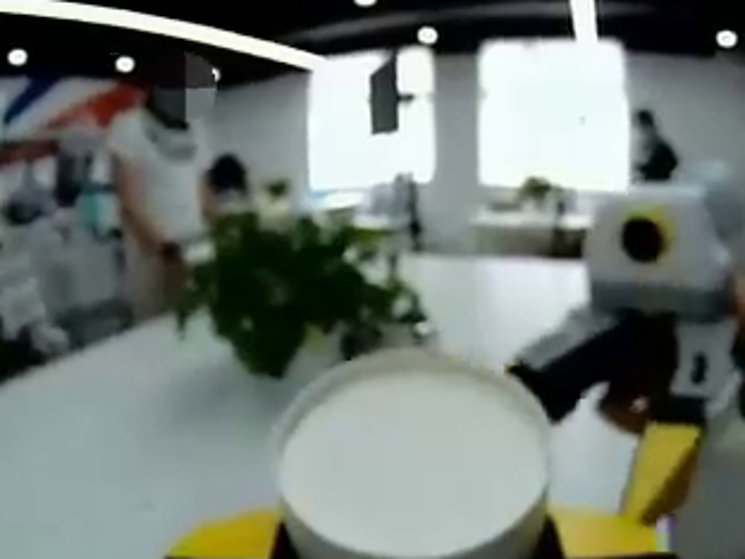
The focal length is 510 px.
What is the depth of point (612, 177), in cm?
509.3
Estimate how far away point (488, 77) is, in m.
5.328
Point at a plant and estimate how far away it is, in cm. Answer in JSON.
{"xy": [280, 285], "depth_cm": 70.9}
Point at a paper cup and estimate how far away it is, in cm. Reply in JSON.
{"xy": [411, 452], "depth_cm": 8.8}
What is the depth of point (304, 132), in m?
6.054
